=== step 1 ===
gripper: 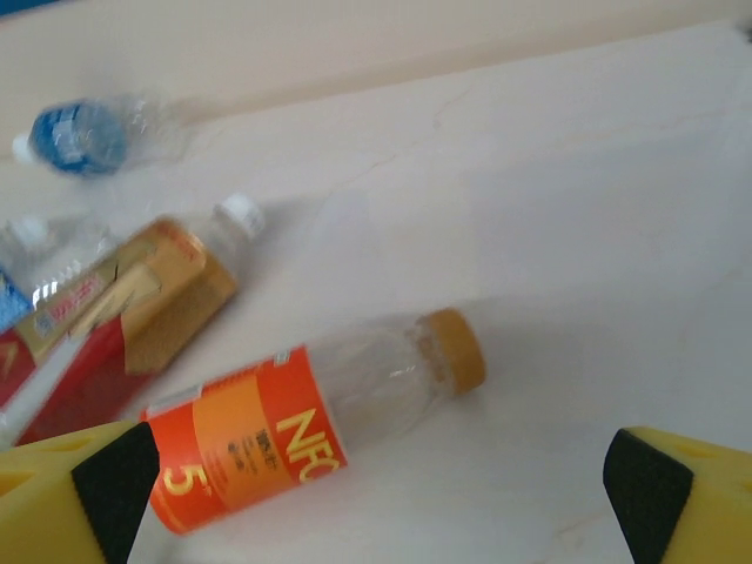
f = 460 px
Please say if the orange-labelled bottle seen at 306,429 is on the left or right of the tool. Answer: left
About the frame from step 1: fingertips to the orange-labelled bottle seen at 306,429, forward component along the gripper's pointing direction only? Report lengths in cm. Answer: 6.9 cm
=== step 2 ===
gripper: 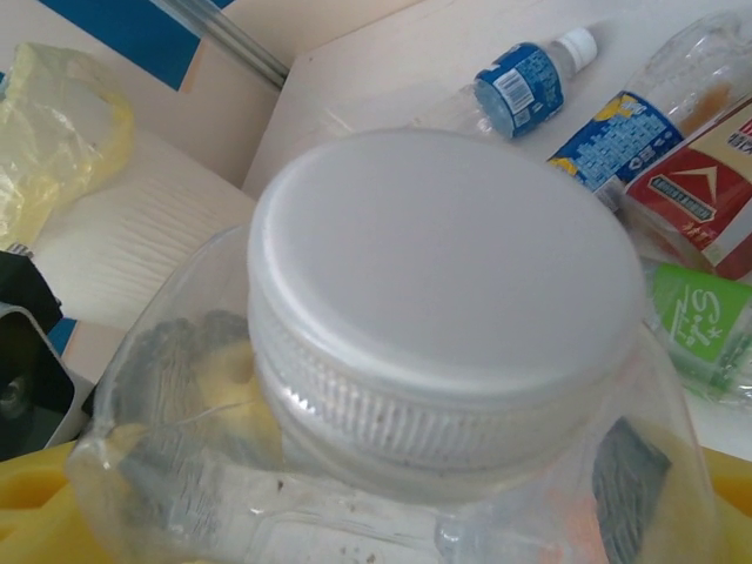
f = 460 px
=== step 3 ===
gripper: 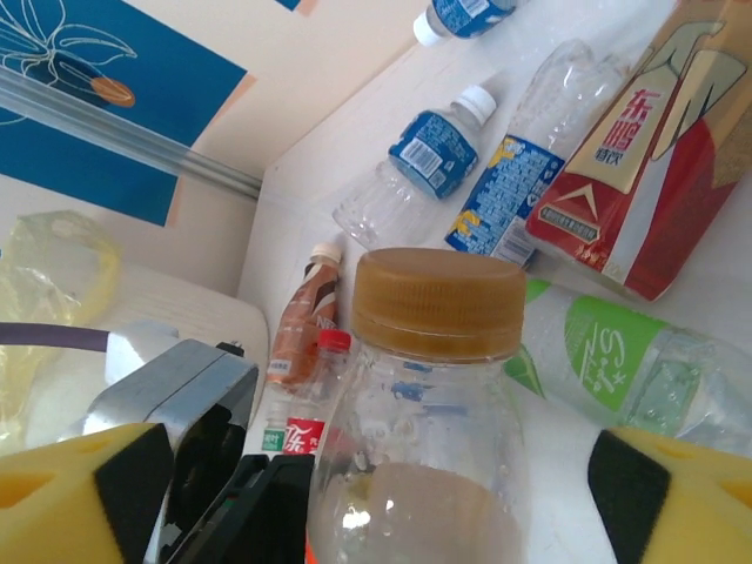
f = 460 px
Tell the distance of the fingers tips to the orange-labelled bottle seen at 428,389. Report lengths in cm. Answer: 1.9 cm
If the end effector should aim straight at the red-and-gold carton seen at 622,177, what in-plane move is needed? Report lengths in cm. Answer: 10.9 cm to the right, 2.1 cm up
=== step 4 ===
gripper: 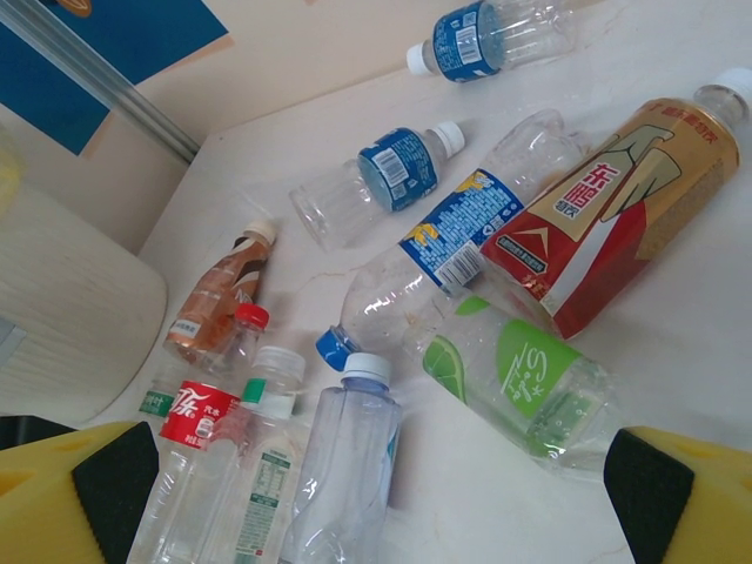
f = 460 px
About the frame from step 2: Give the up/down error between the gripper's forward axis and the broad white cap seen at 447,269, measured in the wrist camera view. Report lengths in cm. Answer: 4.2 cm up
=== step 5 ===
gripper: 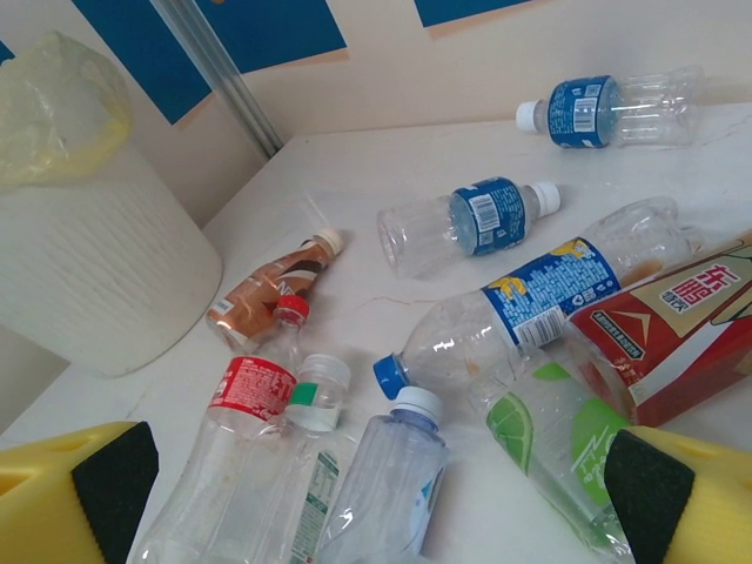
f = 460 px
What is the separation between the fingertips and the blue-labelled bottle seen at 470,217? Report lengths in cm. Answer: 30.9 cm
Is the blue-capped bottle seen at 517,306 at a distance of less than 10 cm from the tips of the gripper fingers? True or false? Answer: false
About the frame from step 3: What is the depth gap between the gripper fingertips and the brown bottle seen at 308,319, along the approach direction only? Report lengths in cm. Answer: 32.1 cm
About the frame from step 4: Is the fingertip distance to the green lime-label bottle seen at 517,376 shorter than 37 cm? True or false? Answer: true
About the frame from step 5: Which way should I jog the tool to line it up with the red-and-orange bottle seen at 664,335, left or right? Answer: right
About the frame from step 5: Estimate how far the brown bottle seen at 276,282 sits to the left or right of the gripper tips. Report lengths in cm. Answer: 9.9 cm to the left
